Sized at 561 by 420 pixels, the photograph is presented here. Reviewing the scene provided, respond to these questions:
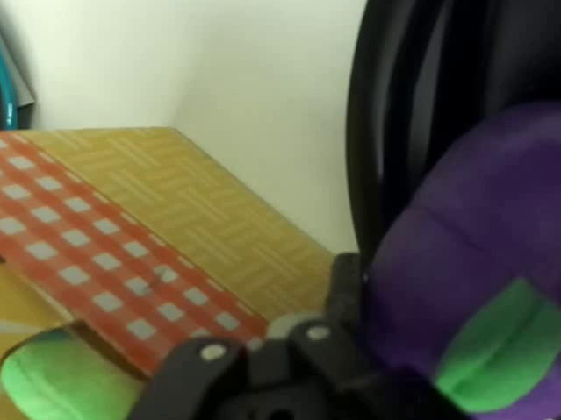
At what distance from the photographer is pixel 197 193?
0.23 m

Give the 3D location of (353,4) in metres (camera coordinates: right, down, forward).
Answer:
(0.022, -0.061, 0.190)

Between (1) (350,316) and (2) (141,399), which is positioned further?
(1) (350,316)

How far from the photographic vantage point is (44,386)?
148mm

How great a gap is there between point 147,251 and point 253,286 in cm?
3.2

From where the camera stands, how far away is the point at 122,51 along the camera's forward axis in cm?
25.4

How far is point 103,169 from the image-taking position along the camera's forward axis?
0.693ft

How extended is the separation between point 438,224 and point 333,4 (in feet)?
0.29

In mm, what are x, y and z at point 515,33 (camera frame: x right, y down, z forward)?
(63, -47, 164)

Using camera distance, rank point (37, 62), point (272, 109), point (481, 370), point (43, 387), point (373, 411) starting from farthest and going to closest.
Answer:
point (37, 62) > point (272, 109) > point (43, 387) > point (481, 370) > point (373, 411)

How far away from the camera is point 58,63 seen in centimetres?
27.7

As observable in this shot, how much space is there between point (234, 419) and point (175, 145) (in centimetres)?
15.1

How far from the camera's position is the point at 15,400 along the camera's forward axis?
0.15 m

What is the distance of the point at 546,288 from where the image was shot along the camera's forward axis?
0.401 feet

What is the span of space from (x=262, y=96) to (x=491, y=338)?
0.421ft

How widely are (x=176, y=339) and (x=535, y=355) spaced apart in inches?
3.33

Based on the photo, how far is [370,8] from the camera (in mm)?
159

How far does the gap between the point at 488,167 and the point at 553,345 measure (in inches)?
1.57

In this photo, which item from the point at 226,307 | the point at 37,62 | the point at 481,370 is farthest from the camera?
the point at 37,62

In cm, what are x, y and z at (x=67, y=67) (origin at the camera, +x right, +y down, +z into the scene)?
(-8.4, -5.8, 27.4)

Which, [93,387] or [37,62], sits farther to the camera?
[37,62]

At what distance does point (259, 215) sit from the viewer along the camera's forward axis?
0.23 meters
